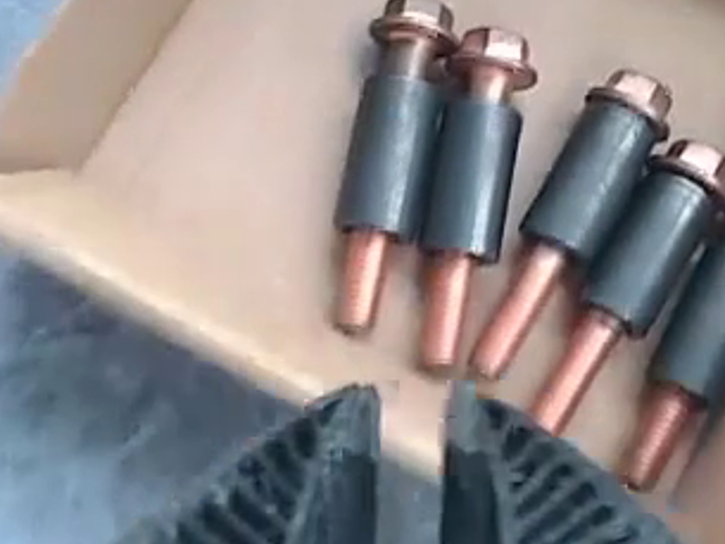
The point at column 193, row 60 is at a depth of 0.243 meters.
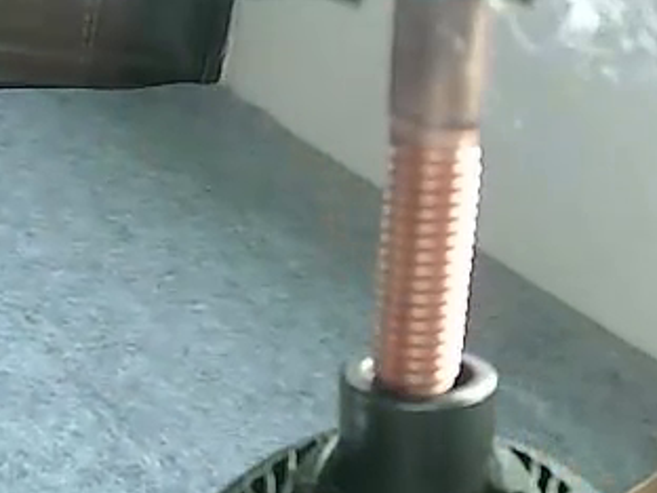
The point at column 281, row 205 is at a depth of 0.615 meters.
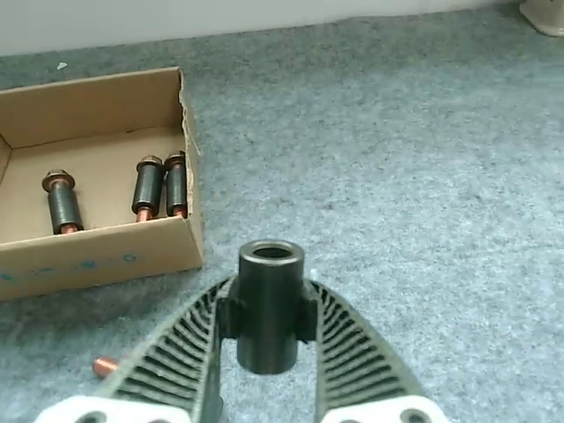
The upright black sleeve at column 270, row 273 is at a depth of 0.101 meters.
